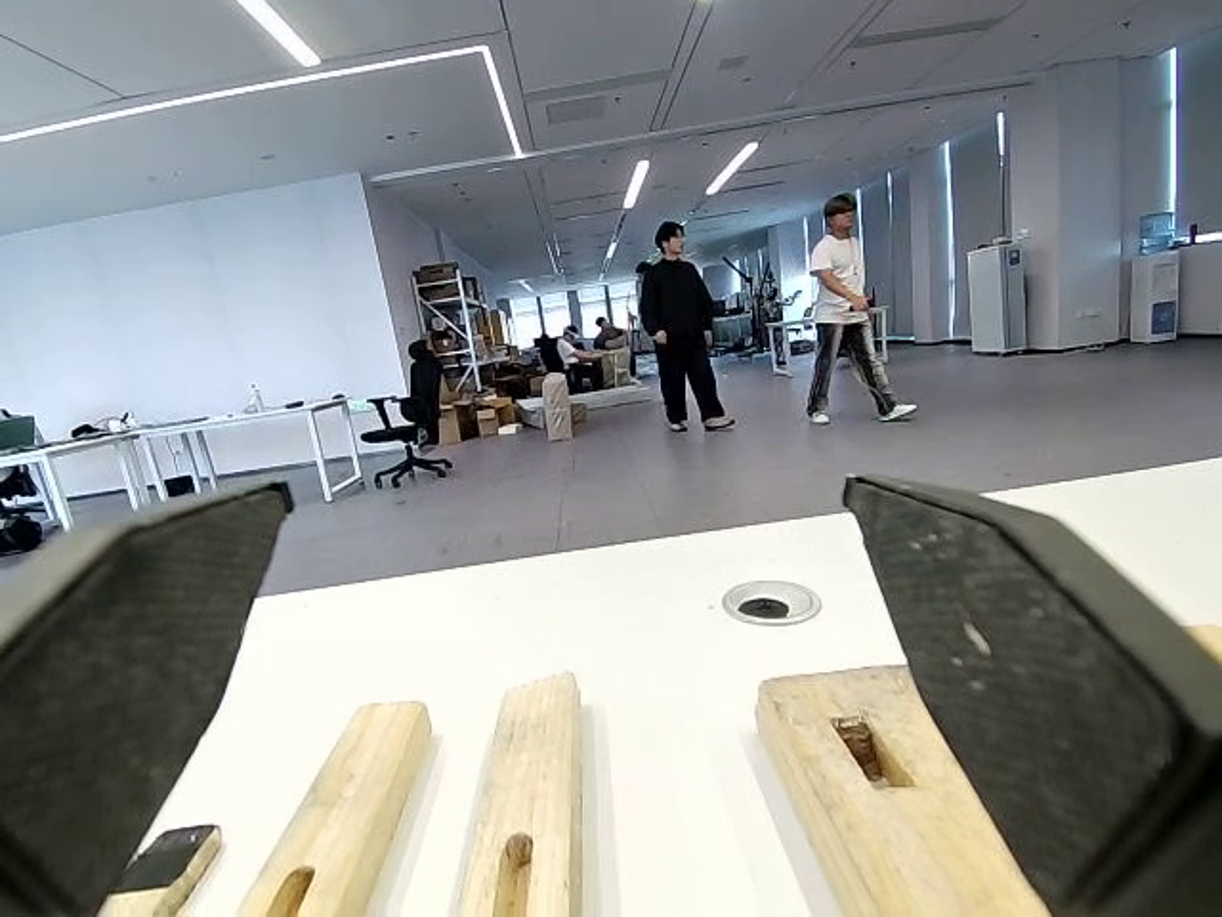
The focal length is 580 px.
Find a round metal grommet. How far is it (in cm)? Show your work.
Position in the image: (770, 602)
Endpoints: (724, 603), (820, 603)
Apparent span = 820 - 724 = 96 px
Real span ≈ 6.5 cm
Distance = focal length · real span / apparent span = 580 · 6.5 / 96 = 39.3 cm
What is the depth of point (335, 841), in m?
0.220
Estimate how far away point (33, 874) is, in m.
0.048
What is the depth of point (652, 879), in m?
0.200
